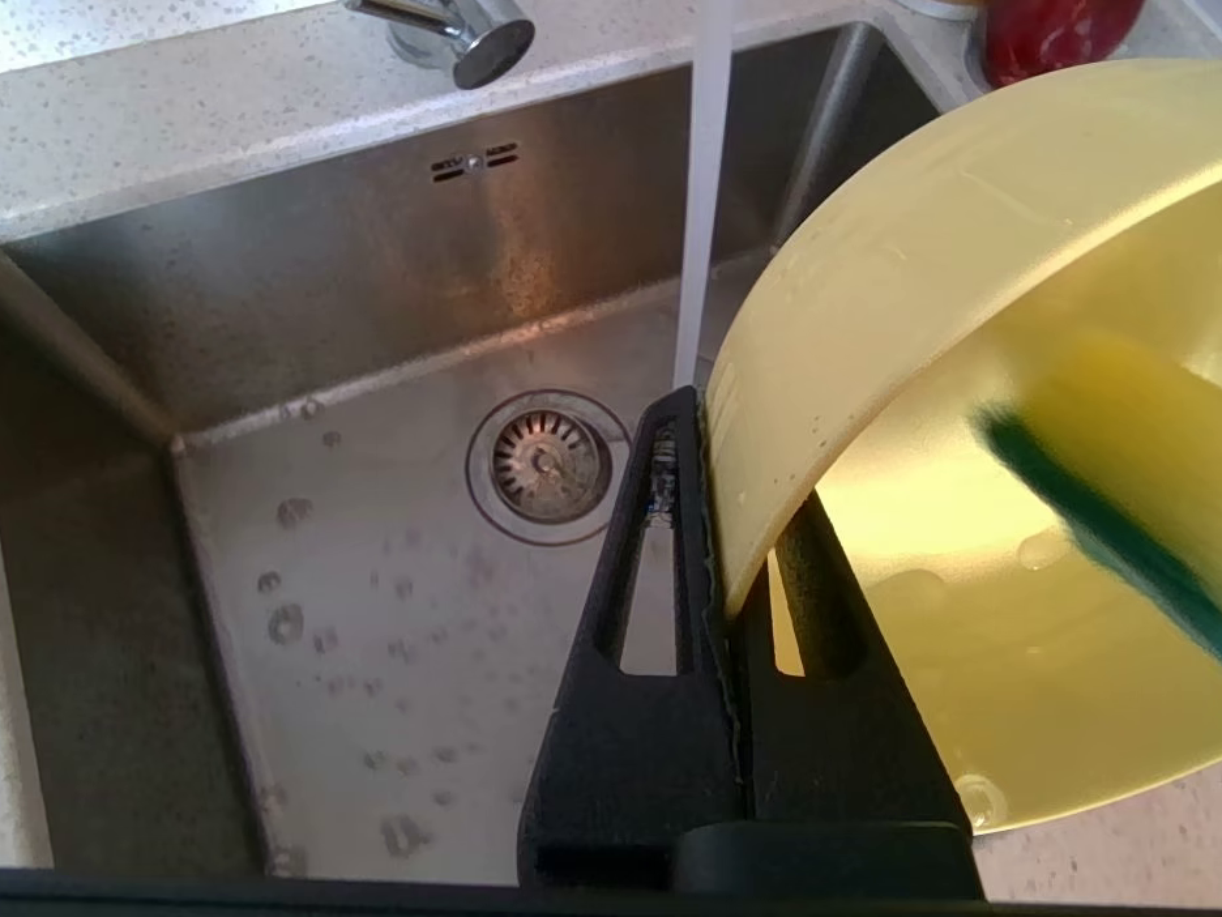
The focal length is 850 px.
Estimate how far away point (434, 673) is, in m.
0.541
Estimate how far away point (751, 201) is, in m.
0.586
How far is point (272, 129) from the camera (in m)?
0.426
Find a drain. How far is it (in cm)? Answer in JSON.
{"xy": [550, 442], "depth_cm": 61.2}
